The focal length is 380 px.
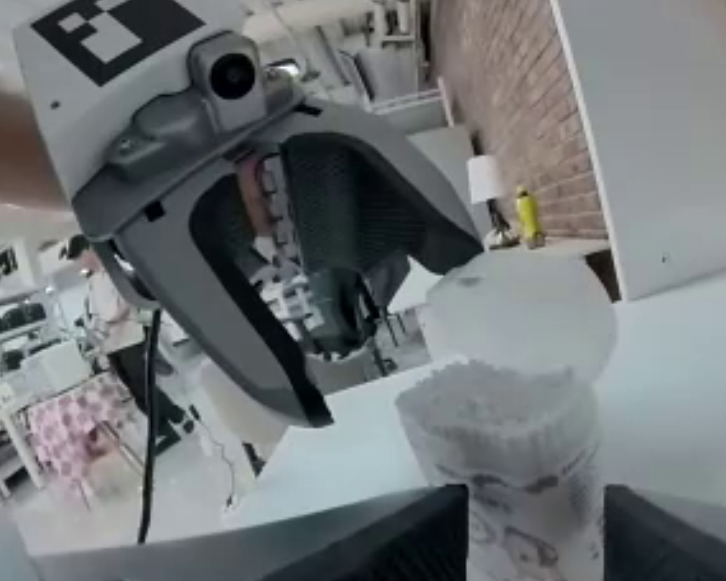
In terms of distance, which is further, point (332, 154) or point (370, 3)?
point (370, 3)

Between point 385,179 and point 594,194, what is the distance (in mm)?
1031

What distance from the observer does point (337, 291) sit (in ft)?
8.805

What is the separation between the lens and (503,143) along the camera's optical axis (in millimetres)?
1790

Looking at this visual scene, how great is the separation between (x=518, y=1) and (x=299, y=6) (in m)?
2.326

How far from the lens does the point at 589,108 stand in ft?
1.049

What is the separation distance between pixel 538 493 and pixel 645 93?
42.2 cm

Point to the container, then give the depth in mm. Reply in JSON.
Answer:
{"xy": [528, 490], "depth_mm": 89}

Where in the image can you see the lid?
(520, 322)

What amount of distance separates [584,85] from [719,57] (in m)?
0.196

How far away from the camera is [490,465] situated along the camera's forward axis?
0.316 feet

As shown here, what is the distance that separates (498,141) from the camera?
74.47 inches

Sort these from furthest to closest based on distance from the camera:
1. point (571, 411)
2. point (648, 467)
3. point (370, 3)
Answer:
1. point (370, 3)
2. point (648, 467)
3. point (571, 411)

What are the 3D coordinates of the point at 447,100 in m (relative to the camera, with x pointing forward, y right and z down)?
(2.866, 0.573, -1.510)

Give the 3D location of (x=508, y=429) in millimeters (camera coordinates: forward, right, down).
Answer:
(93, 36, 37)

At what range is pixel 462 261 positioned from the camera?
0.150 m

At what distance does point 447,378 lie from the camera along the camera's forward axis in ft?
0.447

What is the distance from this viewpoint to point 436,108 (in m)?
2.903

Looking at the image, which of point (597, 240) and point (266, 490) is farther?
point (597, 240)
